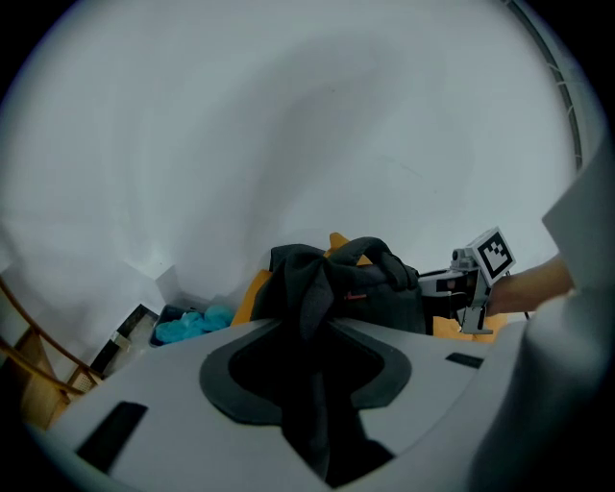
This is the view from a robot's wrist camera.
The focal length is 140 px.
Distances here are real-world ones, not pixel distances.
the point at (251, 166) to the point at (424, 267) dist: 614 millimeters.
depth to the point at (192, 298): 542 millimeters.
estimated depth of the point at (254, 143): 278 millimeters.
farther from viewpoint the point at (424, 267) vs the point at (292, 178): The point at (424, 267).
